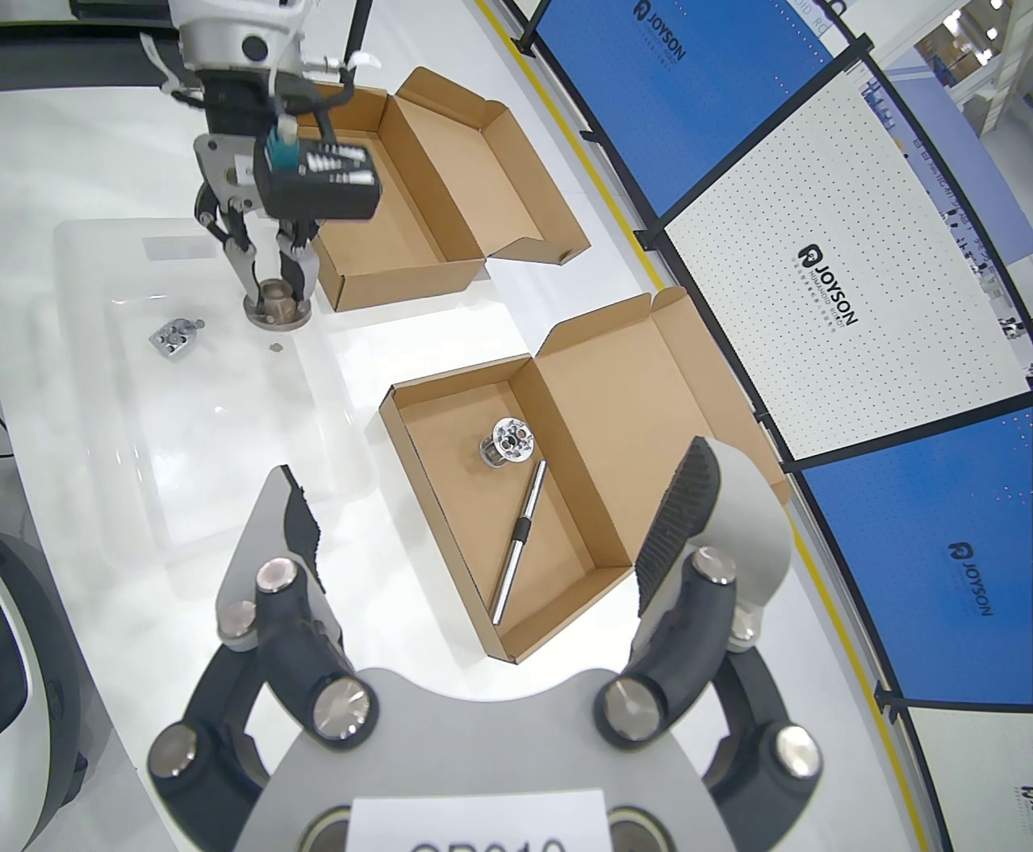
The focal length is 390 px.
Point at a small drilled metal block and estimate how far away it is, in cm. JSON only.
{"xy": [173, 336], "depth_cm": 37.7}
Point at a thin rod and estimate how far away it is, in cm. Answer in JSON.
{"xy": [520, 533], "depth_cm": 47.6}
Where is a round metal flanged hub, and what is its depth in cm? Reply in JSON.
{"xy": [276, 310], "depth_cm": 34.9}
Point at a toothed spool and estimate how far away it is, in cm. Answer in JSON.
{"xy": [507, 441], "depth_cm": 47.0}
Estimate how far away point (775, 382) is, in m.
1.724
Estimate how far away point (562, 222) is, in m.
0.656
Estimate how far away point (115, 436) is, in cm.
33.2
